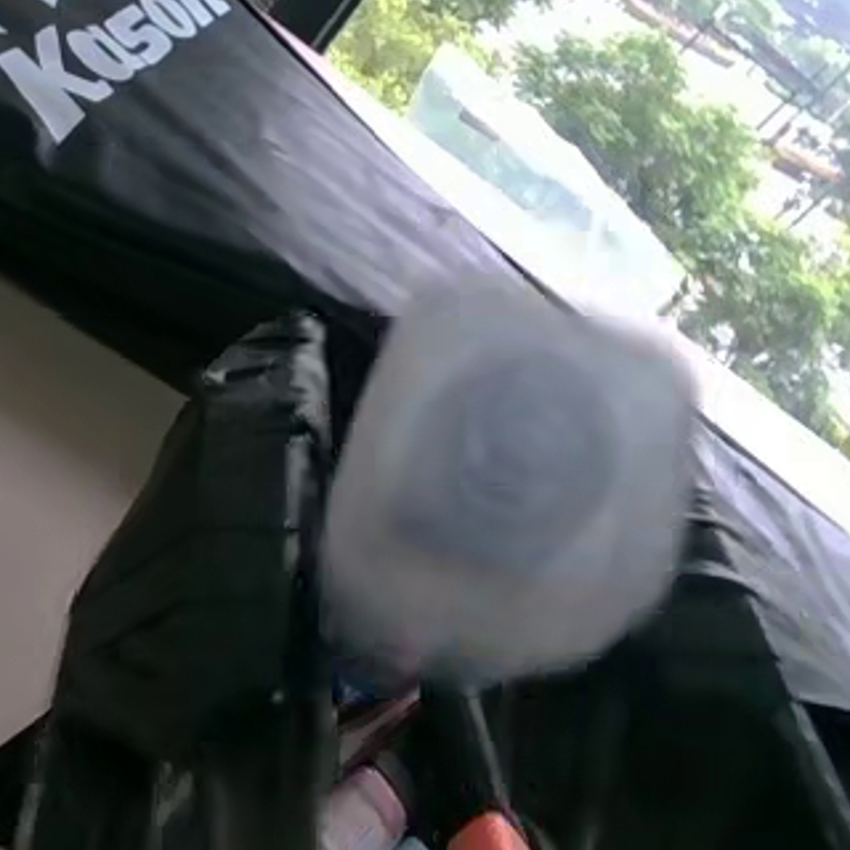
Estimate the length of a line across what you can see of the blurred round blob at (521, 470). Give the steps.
Real size ≈ 2.4 cm
Endpoints: (455, 682), (570, 314)
Apparent size = √((570 - 455)² + (682 - 314)²) = 386 px
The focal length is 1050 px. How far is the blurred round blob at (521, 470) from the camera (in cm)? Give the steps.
Distance from the camera = focal length × real size / apparent size = 1050 × 2.4 / 386 = 6.5 cm
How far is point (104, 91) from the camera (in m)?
0.30
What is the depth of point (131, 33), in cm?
33.5
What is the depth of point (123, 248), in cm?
26.7
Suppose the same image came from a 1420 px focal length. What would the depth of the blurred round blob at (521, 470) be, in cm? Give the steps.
Distance from the camera = focal length × real size / apparent size = 1420 × 2.4 / 386 = 8.8 cm
